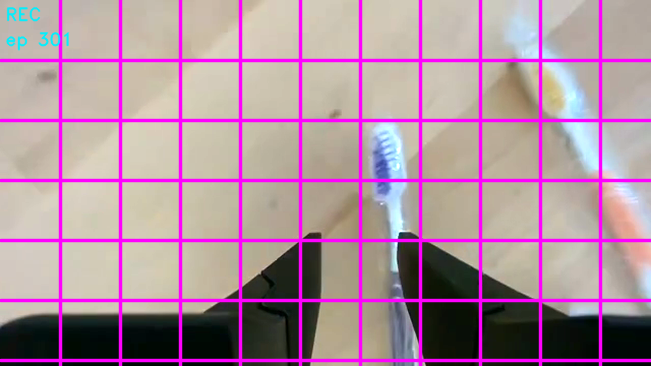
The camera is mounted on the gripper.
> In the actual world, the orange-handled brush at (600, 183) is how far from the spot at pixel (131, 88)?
8.3 inches
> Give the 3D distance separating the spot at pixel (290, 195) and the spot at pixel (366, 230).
1.4 inches
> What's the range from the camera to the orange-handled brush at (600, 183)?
6.0 inches
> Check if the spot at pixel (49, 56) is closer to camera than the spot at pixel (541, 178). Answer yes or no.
yes
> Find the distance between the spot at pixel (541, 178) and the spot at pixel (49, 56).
8.3 inches
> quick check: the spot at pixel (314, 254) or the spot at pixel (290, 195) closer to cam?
the spot at pixel (314, 254)
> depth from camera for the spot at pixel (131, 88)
5.1 inches
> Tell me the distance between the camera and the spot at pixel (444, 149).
5.7 inches
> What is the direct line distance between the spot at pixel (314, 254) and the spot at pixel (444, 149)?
3.3 inches
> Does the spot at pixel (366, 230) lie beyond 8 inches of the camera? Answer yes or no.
no
